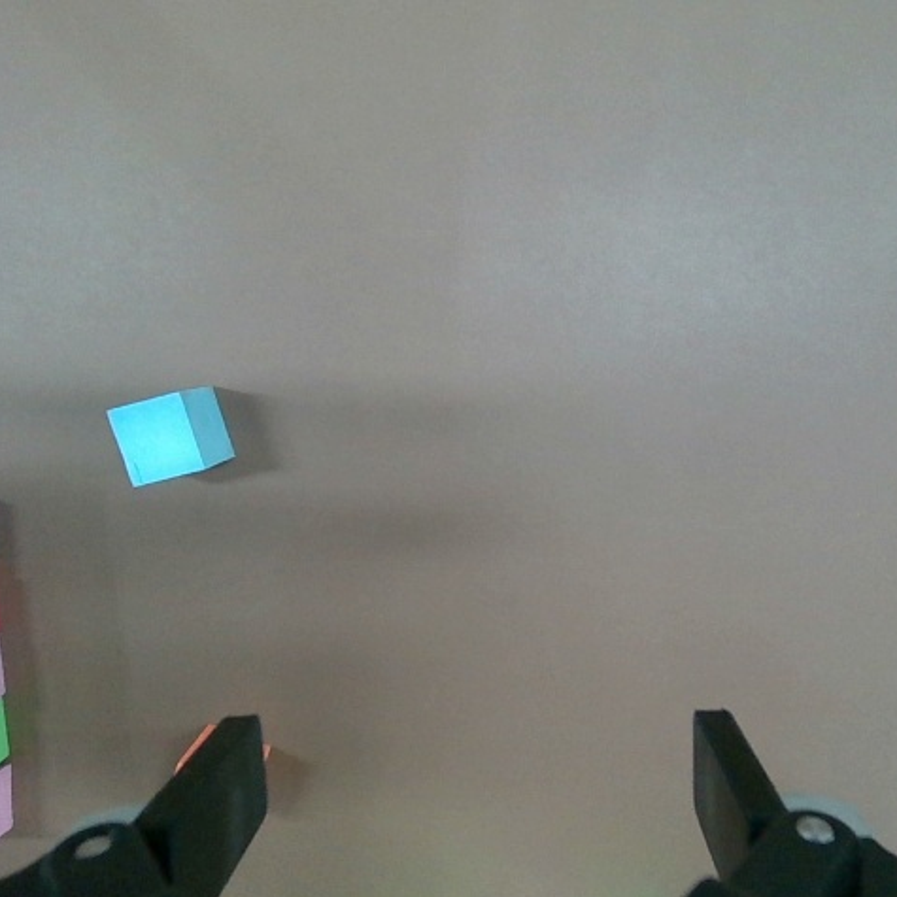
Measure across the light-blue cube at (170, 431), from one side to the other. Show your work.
True size ≈ 6.3 cm
Opposite edges: (161, 395), (182, 477)
Size in pixels = sqrt((182 - 161)^2 + (477 - 395)^2) = 85 px
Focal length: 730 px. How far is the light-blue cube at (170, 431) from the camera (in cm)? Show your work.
Distance from the camera = focal length * true size / size in pixels = 730 * 6.3 / 85 = 54.1 cm
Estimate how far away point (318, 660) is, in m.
0.644
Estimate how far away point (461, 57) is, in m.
0.546
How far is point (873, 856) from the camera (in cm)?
10.3
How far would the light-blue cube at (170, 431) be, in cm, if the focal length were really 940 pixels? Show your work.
Distance from the camera = focal length * true size / size in pixels = 940 * 6.3 / 85 = 69.7 cm
